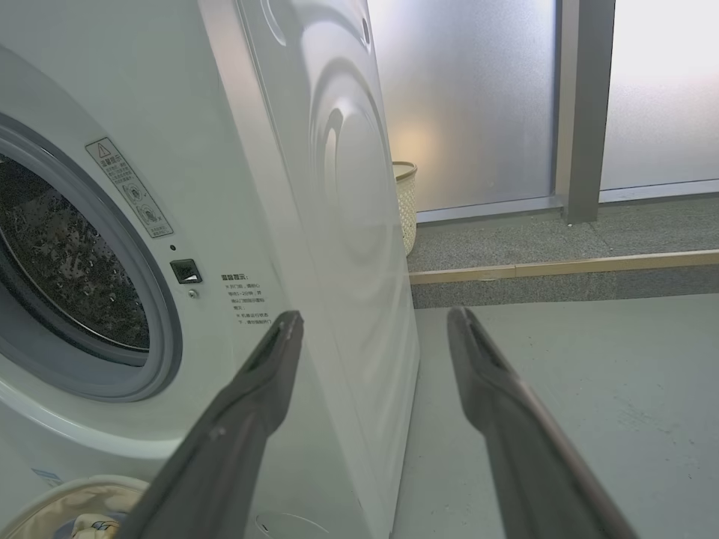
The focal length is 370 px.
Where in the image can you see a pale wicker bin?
(407, 203)

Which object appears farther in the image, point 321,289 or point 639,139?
point 639,139

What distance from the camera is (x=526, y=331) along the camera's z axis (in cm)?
89.5

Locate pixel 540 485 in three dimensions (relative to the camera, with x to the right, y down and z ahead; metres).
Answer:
(0.031, 0.037, 0.060)

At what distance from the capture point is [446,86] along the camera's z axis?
1102 mm

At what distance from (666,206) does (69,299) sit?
1.462 meters

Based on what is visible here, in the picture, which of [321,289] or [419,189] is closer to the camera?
[321,289]

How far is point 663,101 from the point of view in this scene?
979mm

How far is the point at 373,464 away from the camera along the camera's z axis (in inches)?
18.57

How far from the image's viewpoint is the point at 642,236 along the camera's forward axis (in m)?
0.941

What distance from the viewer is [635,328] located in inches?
32.53

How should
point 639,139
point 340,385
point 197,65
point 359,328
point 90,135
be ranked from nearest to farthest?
point 197,65, point 90,135, point 340,385, point 359,328, point 639,139

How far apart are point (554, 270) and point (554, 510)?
999mm

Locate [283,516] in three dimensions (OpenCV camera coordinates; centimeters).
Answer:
(-9.6, 31.5, 46.7)

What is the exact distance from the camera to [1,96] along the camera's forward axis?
28.3cm

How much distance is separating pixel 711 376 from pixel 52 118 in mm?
1050

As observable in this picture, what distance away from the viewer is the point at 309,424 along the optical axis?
361 mm

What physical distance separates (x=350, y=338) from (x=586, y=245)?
2.775ft
